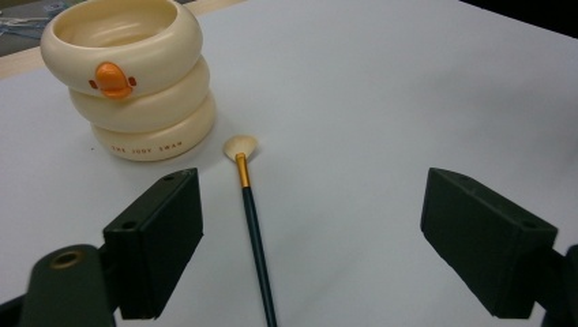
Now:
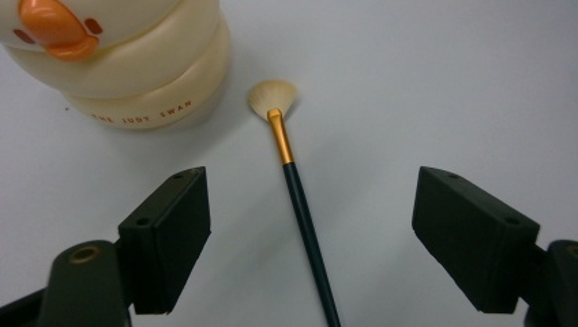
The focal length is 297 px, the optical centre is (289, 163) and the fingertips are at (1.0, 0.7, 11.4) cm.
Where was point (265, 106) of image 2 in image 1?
[234, 151]
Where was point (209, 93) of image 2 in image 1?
[195, 140]
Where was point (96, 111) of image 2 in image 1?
[115, 143]
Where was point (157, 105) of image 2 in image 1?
[158, 141]
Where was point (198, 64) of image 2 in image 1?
[190, 118]
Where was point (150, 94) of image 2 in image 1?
[155, 135]
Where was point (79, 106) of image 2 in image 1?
[103, 141]
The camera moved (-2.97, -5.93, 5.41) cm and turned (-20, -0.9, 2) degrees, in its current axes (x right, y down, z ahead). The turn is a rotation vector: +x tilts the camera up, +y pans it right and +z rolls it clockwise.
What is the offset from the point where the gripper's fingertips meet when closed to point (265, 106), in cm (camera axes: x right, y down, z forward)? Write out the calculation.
Same point in image 1: (234, 151)
Lens distortion: small
Without the rotation = (234, 151) rotated by (20, 0.9, -2) degrees = (232, 43)
Shift in y = 43 − 106 = -63 px
Pixels from centre = 43 − 163 = -120 px
Depth = (focal length × move down − pixels from centre × move ahead) / shift = (297 × (-5.93) − (-120) × 5.41) / (-63) = (-1761.21 − (-649.2)) / (-63) = -1112.01 / (-63) = 17.7 cm
Right of the camera = (x − centre x) × depth / focal length = (265 − 289) × 17.7 / 297 = -1.4 cm
Down from the camera = (y − centre y) × depth / focal length = (106 − 163) × 17.7 / 297 = -3.4 cm
Offset = (right, down, depth) − fingertips = (-1.4, -3.4, 17.7) − (1.0, 0.7, 11.4) = (-2.4, -4.1, 6.3) cm
Is that point where the fingertips would close? no
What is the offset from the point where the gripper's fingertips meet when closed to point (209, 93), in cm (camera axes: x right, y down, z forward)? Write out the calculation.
Same point in image 1: (195, 140)
Lens distortion: small
Without the rotation = (195, 140) rotated by (20, 0.9, -2) degrees = (189, 32)
Shift in y = 32 − 93 = -61 px
Pixels from centre = 32 − 163 = -131 px
Depth = (focal length × move down − pixels from centre × move ahead) / shift = (297 × (-5.93) − (-131) × 5.41) / (-61) = (-1761.21 − (-708.71)) / (-61) = -1052.5 / (-61) = 17.3 cm
Right of the camera = (x − centre x) × depth / focal length = (209 − 289) × 17.3 / 297 = -4.7 cm
Down from the camera = (y − centre y) × depth / focal length = (93 − 163) × 17.3 / 297 = -4.1 cm
Offset = (right, down, depth) − fingertips = (-4.7, -4.1, 17.3) − (1.0, 0.7, 11.4) = (-5.7, -4.8, 5.9) cm
Is that point where the fingertips would close? no
